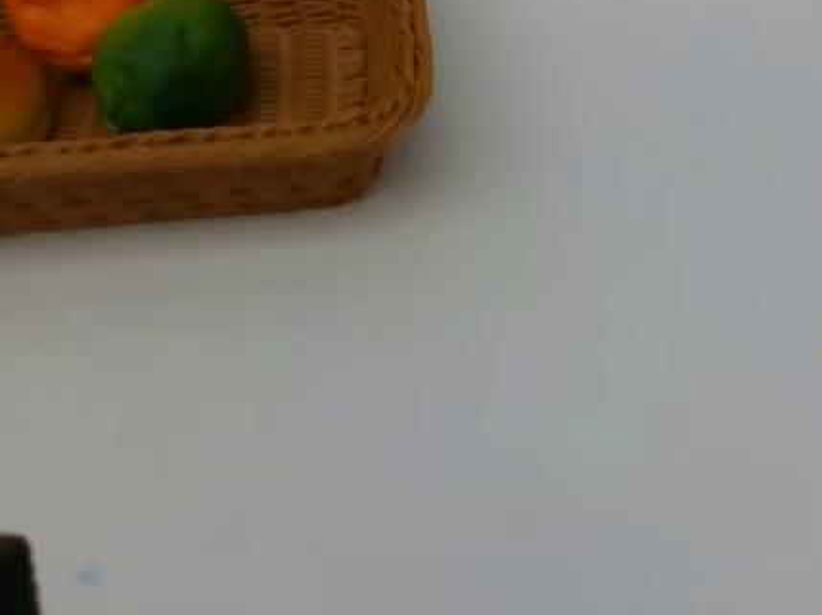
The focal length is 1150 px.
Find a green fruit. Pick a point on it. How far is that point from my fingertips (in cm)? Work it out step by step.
Where the fingertips would meet: pixel (486, 584), depth ~ 12.0 cm
Green fruit: pixel (169, 69), depth ~ 52.4 cm
Ahead = object depth - fingertip depth = 52.4 - 12.0 = 40.4 cm
Right of the fingertips ~ -12.8 cm
Down from the fingertips ~ -12.9 cm
Distance = sqrt(ahead**2 + right**2 + down**2) = sqrt(40.4**2 + (-12.8)**2 + (-12.9)**2) = 44.3 cm
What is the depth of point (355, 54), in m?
0.617
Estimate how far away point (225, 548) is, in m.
0.426
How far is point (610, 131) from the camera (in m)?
0.577
